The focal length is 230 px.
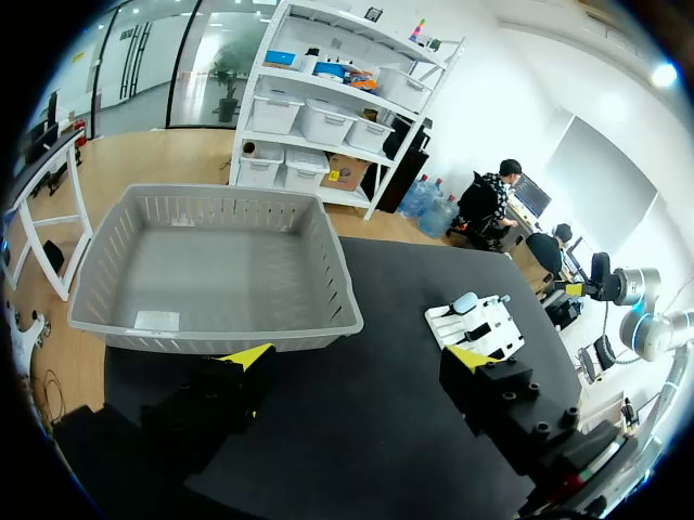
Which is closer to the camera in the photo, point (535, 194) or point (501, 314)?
point (501, 314)

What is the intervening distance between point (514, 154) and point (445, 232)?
155.9 centimetres

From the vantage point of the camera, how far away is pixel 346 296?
261mm

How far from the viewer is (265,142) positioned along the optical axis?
142.3cm

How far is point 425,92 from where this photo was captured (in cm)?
115.3

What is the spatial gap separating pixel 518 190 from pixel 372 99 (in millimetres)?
2295

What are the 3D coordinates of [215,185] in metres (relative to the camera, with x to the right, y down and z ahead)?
(-0.228, -0.126, 0.298)

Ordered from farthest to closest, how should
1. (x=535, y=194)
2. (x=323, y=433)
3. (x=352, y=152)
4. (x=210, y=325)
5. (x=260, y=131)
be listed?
(x=535, y=194)
(x=352, y=152)
(x=260, y=131)
(x=210, y=325)
(x=323, y=433)

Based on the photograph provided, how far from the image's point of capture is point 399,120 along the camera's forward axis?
1615mm

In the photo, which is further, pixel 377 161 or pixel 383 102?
pixel 377 161

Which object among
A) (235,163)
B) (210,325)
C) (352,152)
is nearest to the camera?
(210,325)

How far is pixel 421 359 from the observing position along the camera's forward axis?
0.324m

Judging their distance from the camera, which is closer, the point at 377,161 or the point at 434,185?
the point at 377,161

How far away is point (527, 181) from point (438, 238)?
153.5 cm

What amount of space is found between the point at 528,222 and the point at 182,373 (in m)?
2.858

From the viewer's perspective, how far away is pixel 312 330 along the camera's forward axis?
0.216 m

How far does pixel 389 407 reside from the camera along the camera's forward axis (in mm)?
251

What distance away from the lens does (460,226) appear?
86.96 inches

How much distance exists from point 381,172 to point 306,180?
66.6 cm

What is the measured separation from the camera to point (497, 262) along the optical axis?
0.714 meters

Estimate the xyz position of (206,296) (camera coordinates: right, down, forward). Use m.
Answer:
(-0.204, 0.043, 0.257)

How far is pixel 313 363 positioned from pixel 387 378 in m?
0.103

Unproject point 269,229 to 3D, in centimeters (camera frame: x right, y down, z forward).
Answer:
(-15.5, -6.2, 37.5)
